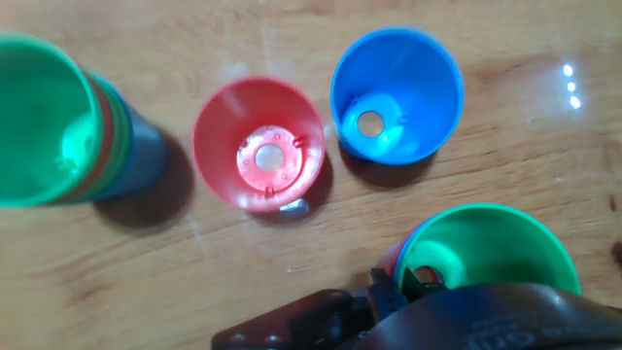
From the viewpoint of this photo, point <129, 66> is 0.34 metres away.
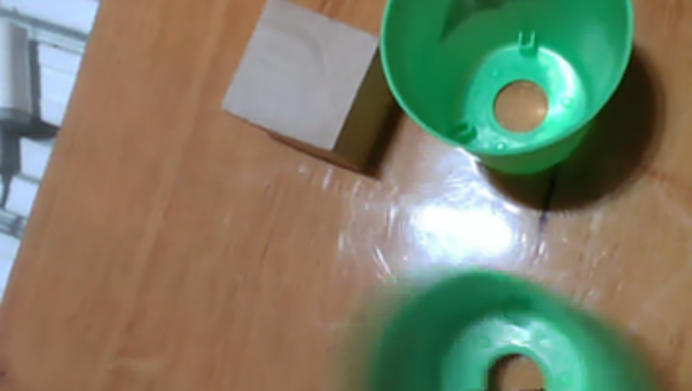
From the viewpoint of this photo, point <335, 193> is 0.37 metres away.
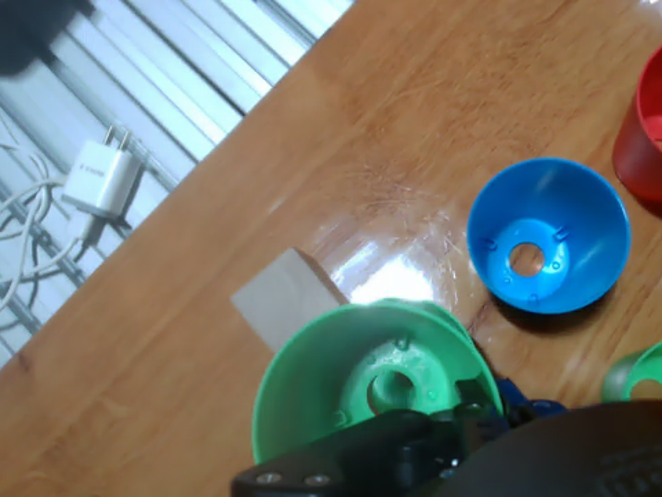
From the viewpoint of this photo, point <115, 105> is 0.46 metres away.
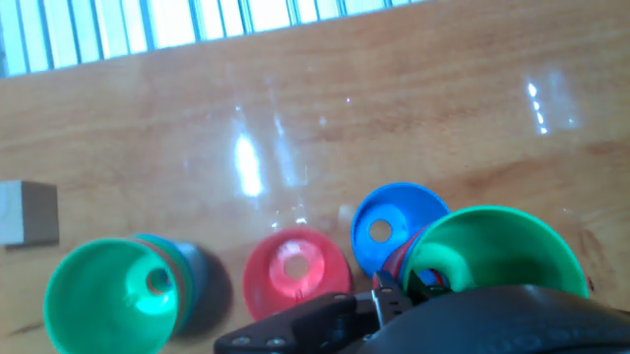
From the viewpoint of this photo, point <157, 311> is 0.35 metres away.
